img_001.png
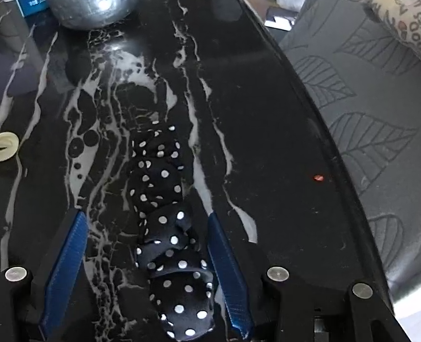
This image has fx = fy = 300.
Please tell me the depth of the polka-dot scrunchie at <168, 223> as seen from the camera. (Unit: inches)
4.4 in.
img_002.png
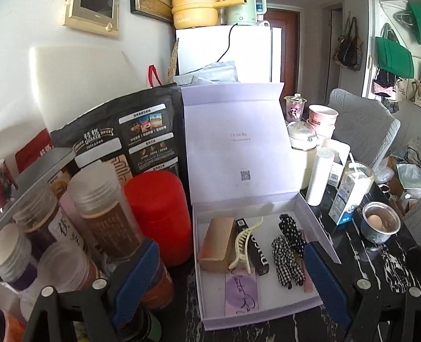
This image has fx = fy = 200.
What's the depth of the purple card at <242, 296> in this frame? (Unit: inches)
10.3 in.
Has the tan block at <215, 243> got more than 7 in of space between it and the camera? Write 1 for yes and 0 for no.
1
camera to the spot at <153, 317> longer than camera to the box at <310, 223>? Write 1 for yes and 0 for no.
0
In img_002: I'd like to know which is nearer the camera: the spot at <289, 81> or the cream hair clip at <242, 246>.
The cream hair clip at <242, 246>.
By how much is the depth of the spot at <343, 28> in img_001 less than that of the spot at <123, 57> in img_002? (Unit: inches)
7.6 in.
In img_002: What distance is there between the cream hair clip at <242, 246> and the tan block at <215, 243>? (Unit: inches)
1.8 in.
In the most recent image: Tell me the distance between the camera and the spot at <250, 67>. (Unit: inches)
35.2 in.
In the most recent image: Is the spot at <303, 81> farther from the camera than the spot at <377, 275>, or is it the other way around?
The spot at <303, 81>.
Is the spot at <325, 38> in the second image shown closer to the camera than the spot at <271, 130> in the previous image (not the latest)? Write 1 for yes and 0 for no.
0
